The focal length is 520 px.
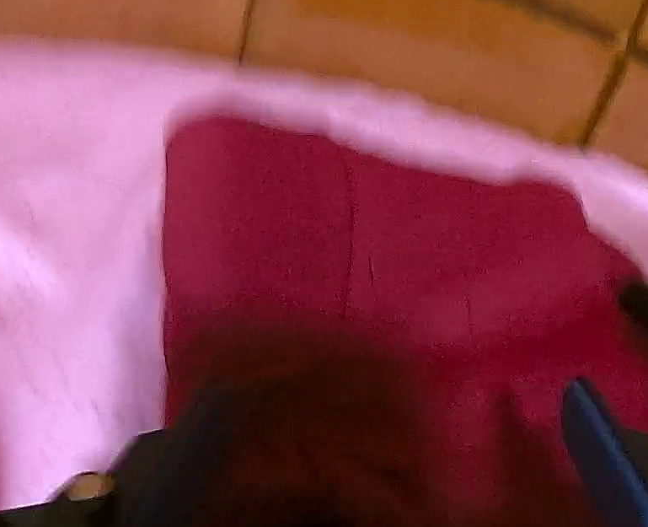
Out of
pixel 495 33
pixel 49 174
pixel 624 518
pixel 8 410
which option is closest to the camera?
pixel 624 518

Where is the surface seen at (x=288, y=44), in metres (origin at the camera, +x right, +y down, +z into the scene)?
(-0.039, -0.214, 0.477)

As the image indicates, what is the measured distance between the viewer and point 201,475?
0.09 meters

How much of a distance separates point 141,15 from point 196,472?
485 millimetres

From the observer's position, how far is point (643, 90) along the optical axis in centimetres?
49.1

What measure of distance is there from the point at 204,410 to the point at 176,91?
12.90 inches

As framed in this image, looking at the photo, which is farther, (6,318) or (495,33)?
(495,33)

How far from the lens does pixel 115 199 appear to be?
267 mm

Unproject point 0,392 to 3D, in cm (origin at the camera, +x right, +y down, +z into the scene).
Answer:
(-12.2, 4.8, 16.2)

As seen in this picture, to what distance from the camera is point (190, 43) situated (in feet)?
1.55

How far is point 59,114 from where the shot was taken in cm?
32.3

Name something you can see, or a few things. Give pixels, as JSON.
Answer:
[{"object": "red garment", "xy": [395, 294]}]

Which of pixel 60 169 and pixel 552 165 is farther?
pixel 552 165

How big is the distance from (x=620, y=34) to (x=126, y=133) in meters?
0.49

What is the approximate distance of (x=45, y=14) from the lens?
17.27 inches

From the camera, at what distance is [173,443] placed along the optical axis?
0.09 metres

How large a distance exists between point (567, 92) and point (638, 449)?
20.59 inches

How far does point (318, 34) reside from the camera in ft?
1.54
